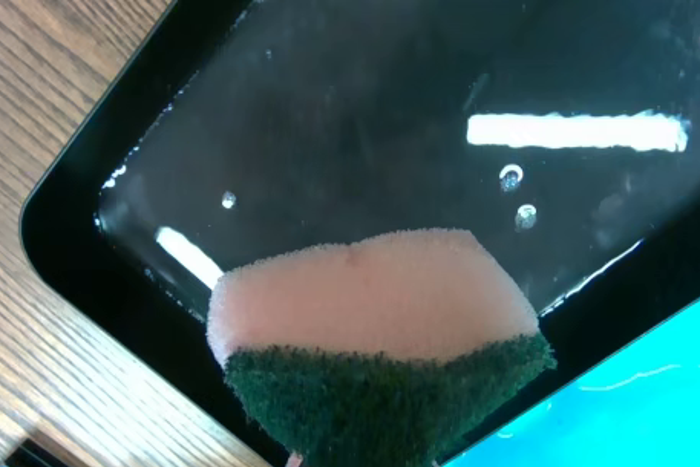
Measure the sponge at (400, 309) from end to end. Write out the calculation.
Actual size ≈ 4.6 cm
Endpoints: (266, 431), (475, 242)
Apparent size = √((475 − 266)² + (431 − 242)²) = 282 px
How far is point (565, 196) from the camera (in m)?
0.197
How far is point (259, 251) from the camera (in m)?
0.217
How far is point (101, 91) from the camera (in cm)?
20.0
